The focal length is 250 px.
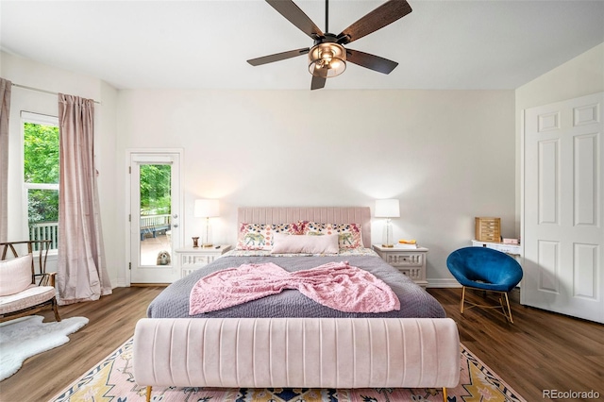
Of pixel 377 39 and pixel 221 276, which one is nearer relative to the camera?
pixel 221 276

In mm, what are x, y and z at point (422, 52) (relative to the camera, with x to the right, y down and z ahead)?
(1365, -1687, 2795)

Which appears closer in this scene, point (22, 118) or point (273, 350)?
point (273, 350)

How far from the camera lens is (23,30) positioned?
2461 millimetres

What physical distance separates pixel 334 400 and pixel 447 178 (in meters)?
3.34

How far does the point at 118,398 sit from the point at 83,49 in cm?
345

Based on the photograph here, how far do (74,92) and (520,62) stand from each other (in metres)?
5.71

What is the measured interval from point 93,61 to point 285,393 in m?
4.10

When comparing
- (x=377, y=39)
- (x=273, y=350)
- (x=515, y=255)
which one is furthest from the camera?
(x=515, y=255)

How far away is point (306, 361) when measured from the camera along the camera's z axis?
1.50 metres

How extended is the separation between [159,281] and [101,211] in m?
1.30

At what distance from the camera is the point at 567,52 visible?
2783 millimetres

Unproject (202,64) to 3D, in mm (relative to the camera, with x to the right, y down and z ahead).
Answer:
(-1234, -1690, 3053)

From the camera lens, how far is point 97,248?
331 centimetres

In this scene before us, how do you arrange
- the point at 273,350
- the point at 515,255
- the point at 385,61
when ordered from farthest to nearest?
the point at 515,255
the point at 385,61
the point at 273,350

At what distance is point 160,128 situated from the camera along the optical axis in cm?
376

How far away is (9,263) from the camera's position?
2396 millimetres

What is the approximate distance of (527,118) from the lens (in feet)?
9.79

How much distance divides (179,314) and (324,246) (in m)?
1.79

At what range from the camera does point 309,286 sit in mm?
1770

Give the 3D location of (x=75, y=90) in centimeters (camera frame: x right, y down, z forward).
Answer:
(-303, -149, 330)

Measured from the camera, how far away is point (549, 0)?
2080mm
